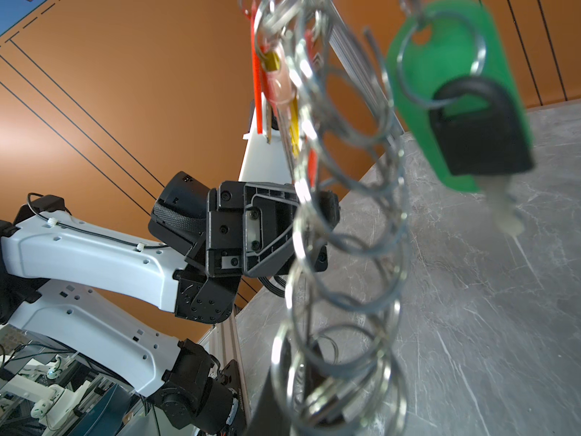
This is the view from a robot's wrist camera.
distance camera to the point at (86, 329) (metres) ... 0.324
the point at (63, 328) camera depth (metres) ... 0.318
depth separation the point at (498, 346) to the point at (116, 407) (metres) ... 0.462
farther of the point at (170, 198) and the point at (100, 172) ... point at (100, 172)
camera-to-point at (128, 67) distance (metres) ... 0.568
